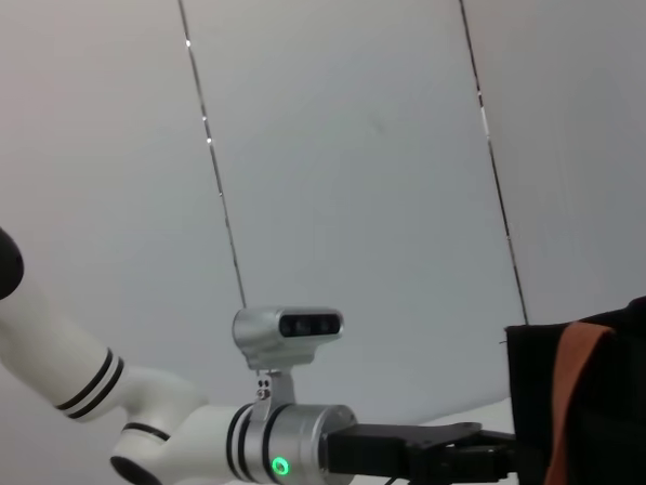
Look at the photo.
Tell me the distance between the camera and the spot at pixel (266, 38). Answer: 88.1 centimeters
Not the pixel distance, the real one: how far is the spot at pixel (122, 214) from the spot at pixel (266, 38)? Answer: 30.0 centimeters
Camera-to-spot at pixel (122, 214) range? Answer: 83.8 centimeters
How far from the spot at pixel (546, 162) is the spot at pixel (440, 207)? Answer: 15.7 centimeters
